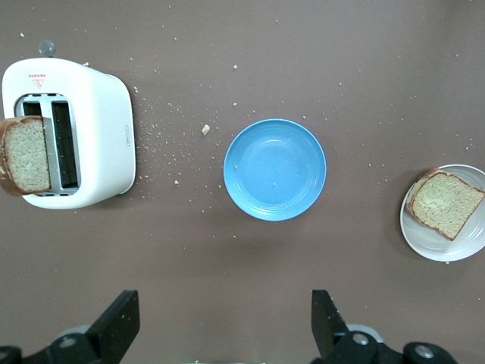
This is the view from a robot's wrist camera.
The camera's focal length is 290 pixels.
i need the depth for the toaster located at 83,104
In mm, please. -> roughly 422 mm
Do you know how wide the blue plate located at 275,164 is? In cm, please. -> roughly 19.7 cm
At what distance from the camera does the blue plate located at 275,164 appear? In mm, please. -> roughly 582 mm
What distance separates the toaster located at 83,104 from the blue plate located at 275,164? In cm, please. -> roughly 34.3 cm
